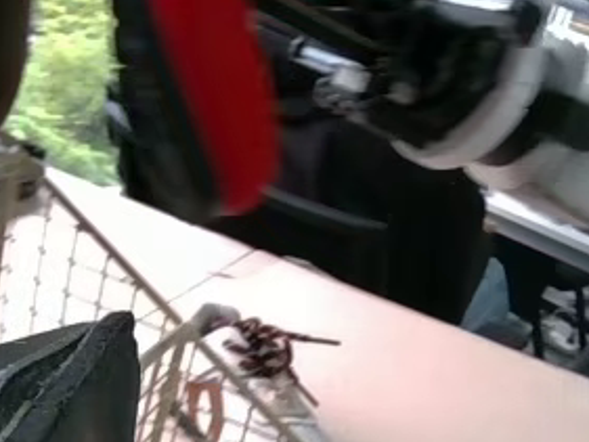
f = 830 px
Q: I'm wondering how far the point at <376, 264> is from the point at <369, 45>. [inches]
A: 25.0 in
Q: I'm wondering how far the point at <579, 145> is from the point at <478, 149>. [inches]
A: 1.6 in
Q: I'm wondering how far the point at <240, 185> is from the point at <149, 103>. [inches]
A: 1.0 in
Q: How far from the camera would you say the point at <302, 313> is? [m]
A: 0.684 m
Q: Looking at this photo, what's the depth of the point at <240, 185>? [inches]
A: 7.2 in
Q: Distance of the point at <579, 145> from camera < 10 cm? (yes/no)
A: No
